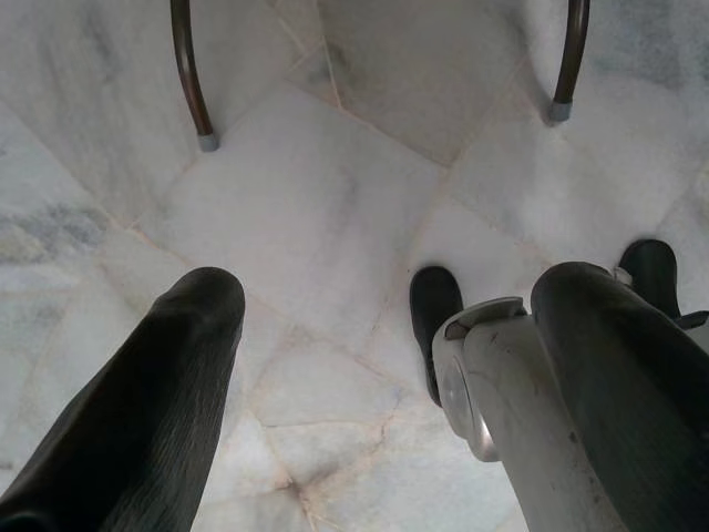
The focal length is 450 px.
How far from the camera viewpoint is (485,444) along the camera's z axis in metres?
0.252

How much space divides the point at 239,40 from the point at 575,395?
0.601m

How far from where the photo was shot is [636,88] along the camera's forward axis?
0.541 meters

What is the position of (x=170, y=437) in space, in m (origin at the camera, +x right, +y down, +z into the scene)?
(-0.027, 0.024, 0.063)

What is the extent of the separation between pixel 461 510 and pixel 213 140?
58.0cm

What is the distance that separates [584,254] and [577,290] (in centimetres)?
53.2

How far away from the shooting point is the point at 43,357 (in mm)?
615

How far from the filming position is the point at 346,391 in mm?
593

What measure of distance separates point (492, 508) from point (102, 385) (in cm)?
64.4

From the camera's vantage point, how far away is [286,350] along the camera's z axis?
0.594 meters

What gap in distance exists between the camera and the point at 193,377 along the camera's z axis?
0.071 m

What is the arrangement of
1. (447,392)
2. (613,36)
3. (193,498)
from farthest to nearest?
1. (613,36)
2. (447,392)
3. (193,498)

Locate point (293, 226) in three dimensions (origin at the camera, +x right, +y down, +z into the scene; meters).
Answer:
(-0.083, -0.051, 0.580)

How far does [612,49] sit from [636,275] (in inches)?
10.86

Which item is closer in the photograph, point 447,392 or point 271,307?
point 447,392

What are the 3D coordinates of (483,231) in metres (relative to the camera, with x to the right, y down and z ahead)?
(0.159, -0.044, 0.566)

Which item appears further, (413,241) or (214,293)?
(413,241)

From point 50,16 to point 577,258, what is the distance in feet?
2.446

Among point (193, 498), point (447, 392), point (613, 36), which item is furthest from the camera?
point (613, 36)

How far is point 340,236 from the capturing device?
1.896ft

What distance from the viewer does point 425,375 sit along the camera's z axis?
0.585m

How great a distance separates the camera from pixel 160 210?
0.589 meters

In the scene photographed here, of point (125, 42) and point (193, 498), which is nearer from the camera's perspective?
point (193, 498)
